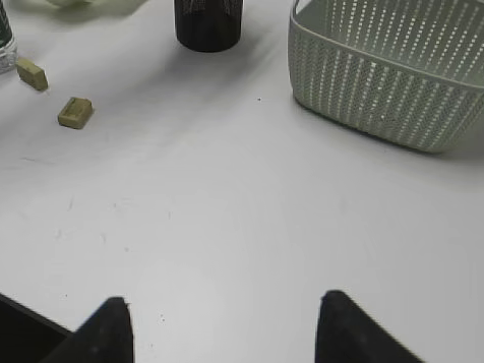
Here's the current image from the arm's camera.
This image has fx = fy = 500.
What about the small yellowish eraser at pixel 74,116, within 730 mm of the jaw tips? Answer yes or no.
yes

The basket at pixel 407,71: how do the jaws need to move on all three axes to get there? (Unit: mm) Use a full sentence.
Reaching the basket at pixel 407,71 means the fingers travel 156 mm to the right, 17 mm up and 330 mm forward.

